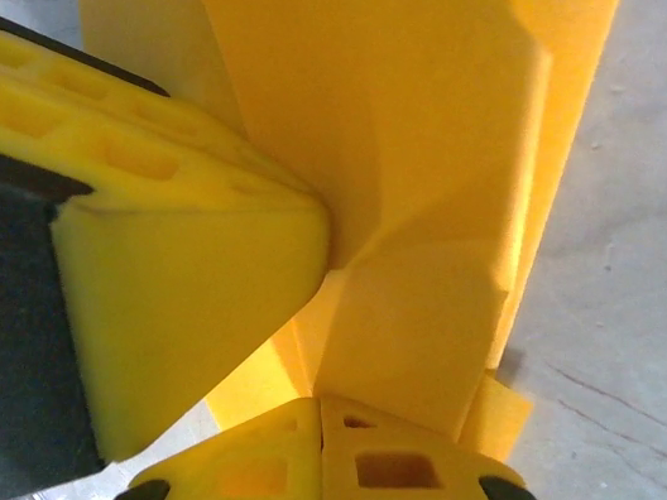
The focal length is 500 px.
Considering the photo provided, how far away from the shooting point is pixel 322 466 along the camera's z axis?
67 millimetres

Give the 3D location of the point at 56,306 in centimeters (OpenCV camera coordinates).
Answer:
(-2.6, 0.5, 4.5)

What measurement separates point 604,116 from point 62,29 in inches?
4.06

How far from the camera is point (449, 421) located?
0.245 ft

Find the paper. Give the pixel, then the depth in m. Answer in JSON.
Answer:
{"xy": [422, 187], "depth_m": 0.064}

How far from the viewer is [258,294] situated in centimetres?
6.3

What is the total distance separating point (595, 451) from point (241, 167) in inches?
2.34

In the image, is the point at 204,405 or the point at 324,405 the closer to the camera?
the point at 324,405

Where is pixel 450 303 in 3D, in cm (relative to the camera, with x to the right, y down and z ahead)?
(1.6, 0.7, 6.8)

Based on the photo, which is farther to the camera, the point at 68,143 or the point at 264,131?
the point at 264,131

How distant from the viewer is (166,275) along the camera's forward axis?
50mm

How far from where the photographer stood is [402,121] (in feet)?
0.20

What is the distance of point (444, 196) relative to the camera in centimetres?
6.2

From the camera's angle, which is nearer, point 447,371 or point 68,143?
point 68,143

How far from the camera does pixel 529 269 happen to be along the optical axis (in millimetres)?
62

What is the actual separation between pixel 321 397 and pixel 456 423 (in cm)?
2.5

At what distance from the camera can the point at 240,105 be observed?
0.08 metres
